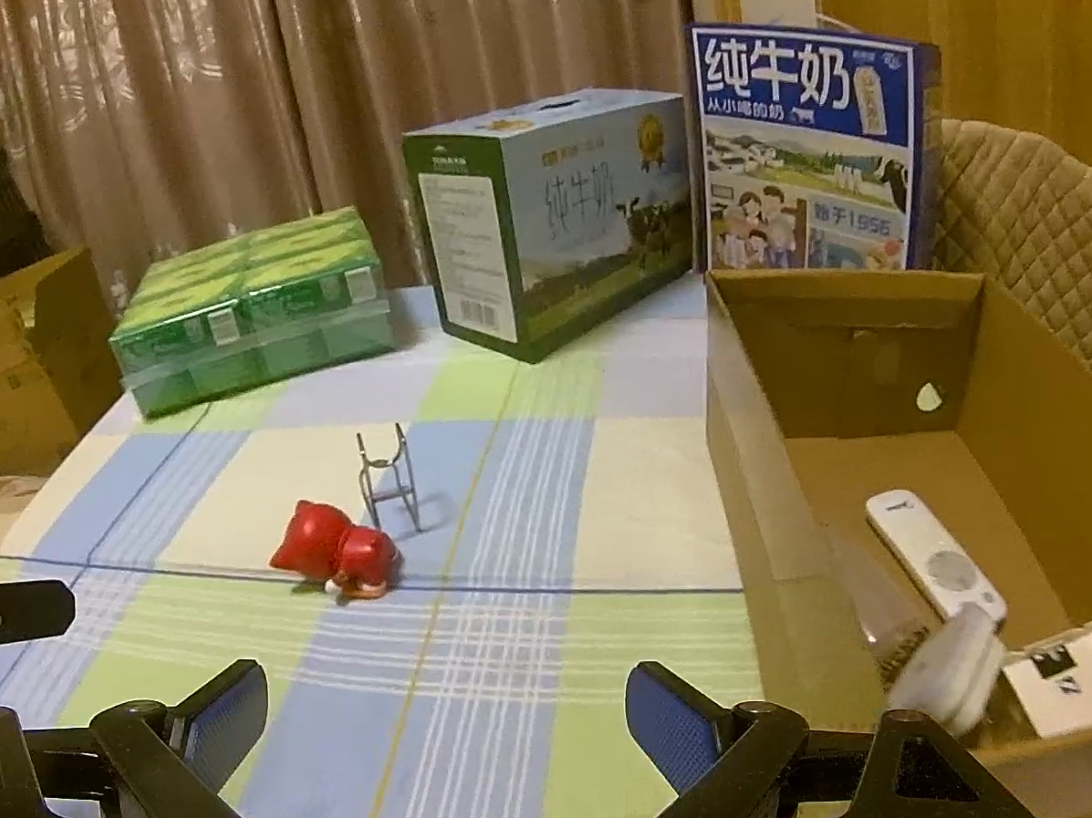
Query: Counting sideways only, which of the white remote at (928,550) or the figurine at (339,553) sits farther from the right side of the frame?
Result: the figurine
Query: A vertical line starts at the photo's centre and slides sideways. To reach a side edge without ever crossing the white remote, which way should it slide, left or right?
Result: left
